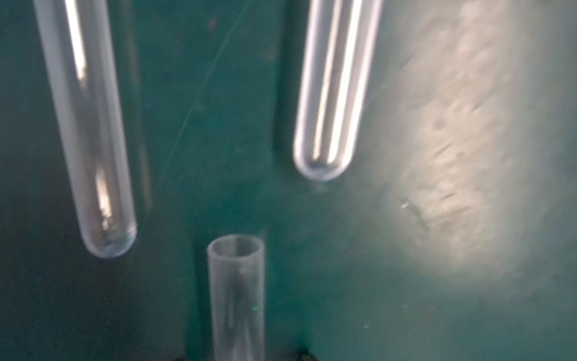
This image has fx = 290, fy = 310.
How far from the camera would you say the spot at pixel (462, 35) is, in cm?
7.4 centimetres

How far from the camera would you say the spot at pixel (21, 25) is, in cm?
6.4 centimetres

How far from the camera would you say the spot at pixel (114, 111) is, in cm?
6.9 centimetres

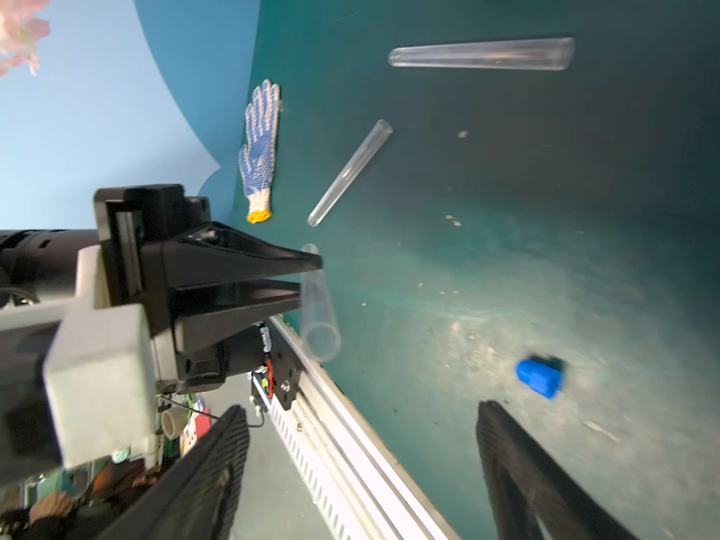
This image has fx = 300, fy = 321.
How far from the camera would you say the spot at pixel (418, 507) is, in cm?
25.7 centimetres

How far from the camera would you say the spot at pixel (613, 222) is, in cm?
16.1 centimetres

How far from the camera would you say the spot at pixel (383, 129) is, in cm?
28.6 centimetres

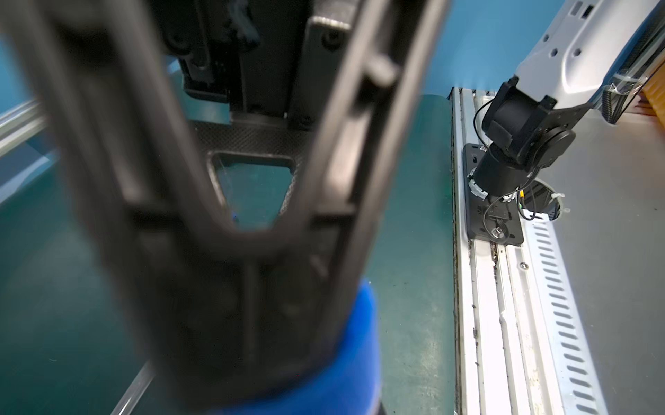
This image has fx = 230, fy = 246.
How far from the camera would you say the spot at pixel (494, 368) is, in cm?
24.7 centimetres

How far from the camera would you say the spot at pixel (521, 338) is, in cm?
26.3 centimetres

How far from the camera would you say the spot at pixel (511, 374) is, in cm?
24.5 centimetres

